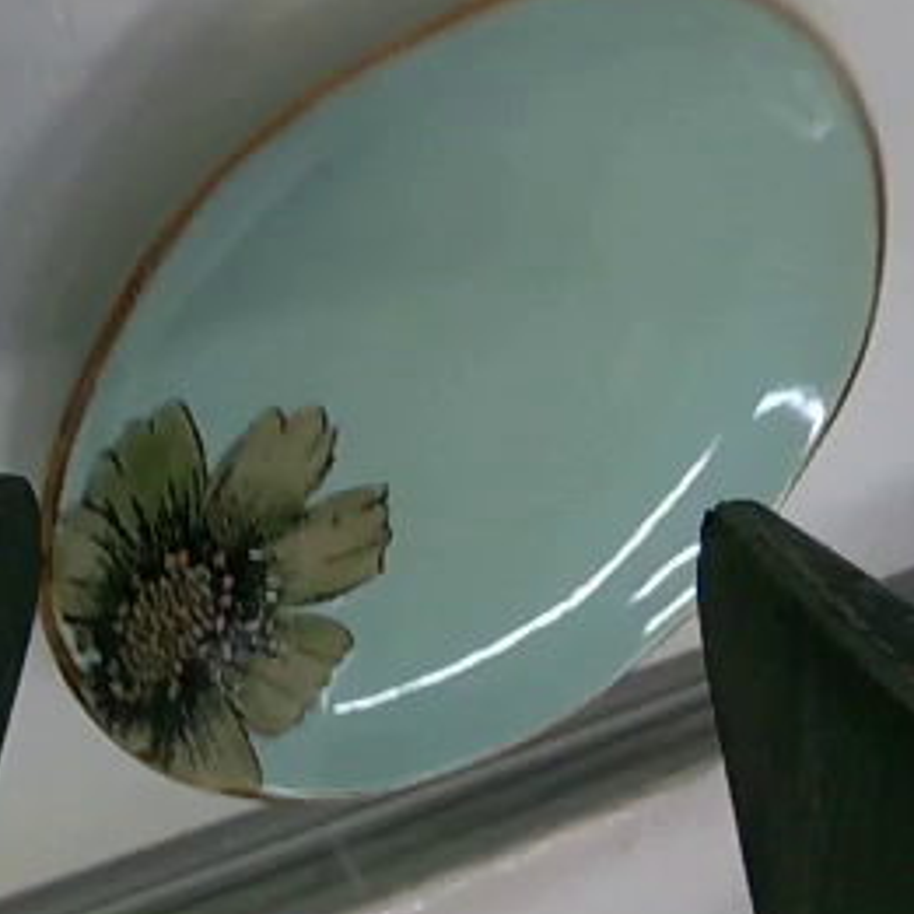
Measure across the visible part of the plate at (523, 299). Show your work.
Actual span ≈ 19.1 cm
Edge pixels: (112, 735), (815, 32)
Apparent span = √((815 − 112)² + (735 − 32)²) = 994 px
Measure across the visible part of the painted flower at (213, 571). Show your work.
Actual span ≈ 7.3 cm
Edge pixels: (112, 729), (316, 411)
Apparent span = √((316 − 112)² + (729 − 411)²) = 378 px
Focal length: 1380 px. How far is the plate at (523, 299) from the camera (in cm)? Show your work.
Distance from the camera = focal length × actual span ÷ apparent span = 1380 × 19.1 ÷ 994 = 26.5 cm
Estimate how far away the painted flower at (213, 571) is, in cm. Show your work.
Distance from the camera = focal length × actual span ÷ apparent span = 1380 × 7.3 ÷ 378 = 26.7 cm
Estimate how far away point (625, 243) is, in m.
0.286
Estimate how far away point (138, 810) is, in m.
0.322
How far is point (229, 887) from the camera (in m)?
0.362
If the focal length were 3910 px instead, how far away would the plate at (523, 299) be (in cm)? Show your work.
Distance from the camera = focal length × actual span ÷ apparent span = 3910 × 19.1 ÷ 994 = 75.1 cm
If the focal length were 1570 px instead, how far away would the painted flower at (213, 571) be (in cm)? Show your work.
Distance from the camera = focal length × actual span ÷ apparent span = 1570 × 7.3 ÷ 378 = 30.3 cm
